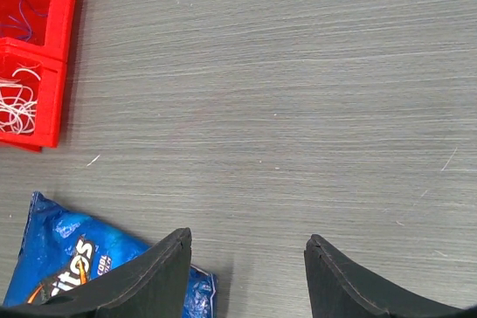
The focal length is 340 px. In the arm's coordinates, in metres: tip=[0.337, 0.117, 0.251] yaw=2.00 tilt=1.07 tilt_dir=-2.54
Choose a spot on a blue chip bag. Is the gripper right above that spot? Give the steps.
Blue chip bag: pixel (68, 247)
Going straight down, the gripper lands at: (313, 250)
Offset right in the image ≈ -0.300 m
Offset up in the image ≈ 0.000 m
Image right, in the arm's axes = (cos(yaw), sin(yaw)) = (cos(2.00), sin(2.00)) = (-0.416, 0.909)
Image up, in the arm's axes = (-sin(yaw), cos(yaw)) = (-0.909, -0.416)
Move = offset right * image right + offset up * image up = -0.300 * (-0.416, 0.909) + 0.000 * (-0.909, -0.416) = (0.125, -0.273) m
Goal = tip + move = (0.337, 0.117) + (0.125, -0.273) = (0.462, -0.156) m
Length of the move = sqrt(0.125^2 + (-0.273)^2) = 0.300 m
Lined up (within 0.02 m)? 0.300 >= 0.02, so no
